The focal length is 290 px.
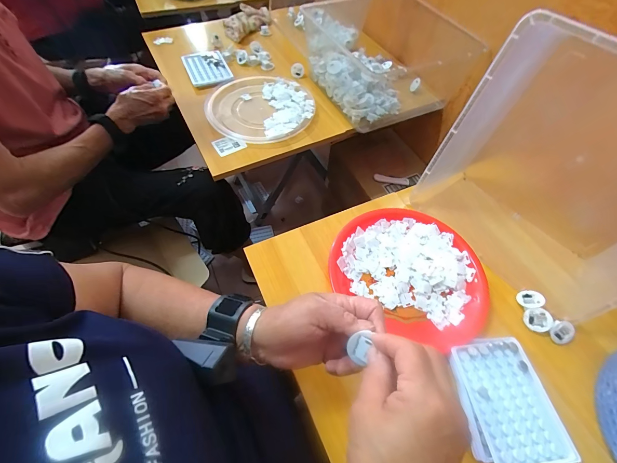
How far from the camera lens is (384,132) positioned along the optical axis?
88.9cm

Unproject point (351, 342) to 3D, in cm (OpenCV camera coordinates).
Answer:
(3.9, 10.1, 26.5)

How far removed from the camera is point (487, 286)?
43.9 cm

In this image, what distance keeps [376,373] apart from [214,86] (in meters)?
0.711

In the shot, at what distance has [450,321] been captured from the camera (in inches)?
16.41

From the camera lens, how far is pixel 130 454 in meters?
0.168

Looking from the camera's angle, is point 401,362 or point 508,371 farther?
point 508,371

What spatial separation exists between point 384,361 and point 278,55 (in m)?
0.865

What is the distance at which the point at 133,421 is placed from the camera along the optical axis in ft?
0.588

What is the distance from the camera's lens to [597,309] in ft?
1.255

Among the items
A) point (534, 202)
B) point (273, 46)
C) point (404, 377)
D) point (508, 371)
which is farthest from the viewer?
point (273, 46)

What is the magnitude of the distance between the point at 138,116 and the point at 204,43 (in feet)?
1.711

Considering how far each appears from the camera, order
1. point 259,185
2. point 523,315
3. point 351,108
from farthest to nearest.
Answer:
point 259,185 > point 351,108 > point 523,315

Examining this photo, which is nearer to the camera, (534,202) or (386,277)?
(386,277)

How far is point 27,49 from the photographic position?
1.794ft

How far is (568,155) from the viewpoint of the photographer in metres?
0.462

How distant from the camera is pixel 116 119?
552 mm

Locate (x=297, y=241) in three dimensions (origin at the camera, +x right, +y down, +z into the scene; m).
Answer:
(-0.018, 0.016, 0.483)

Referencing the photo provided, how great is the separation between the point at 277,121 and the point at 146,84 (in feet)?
0.952

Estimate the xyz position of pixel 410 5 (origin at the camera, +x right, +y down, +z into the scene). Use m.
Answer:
(0.250, -0.554, 0.714)

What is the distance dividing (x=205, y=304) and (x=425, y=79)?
758mm

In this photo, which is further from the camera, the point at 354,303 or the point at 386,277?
the point at 386,277

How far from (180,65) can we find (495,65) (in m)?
0.760
